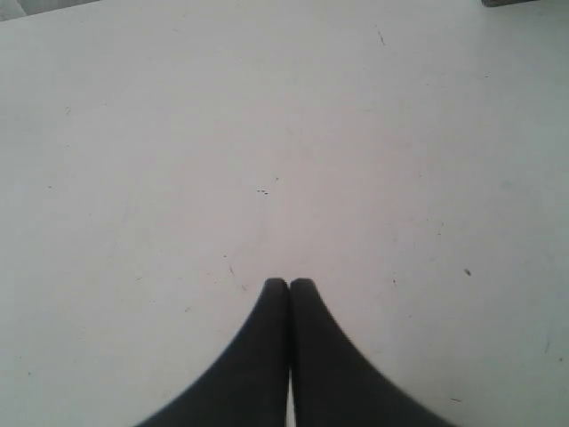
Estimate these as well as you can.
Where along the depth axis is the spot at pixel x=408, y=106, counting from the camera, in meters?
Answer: ~0.347 m
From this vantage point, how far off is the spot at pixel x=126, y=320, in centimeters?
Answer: ~26.0 cm
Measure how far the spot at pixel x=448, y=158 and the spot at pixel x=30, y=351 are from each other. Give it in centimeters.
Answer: ~28.7 cm
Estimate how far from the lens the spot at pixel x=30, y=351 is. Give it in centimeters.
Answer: ~25.7 cm
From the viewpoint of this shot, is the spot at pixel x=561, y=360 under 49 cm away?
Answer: yep
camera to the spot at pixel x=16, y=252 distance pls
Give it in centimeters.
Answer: ~31.2 cm
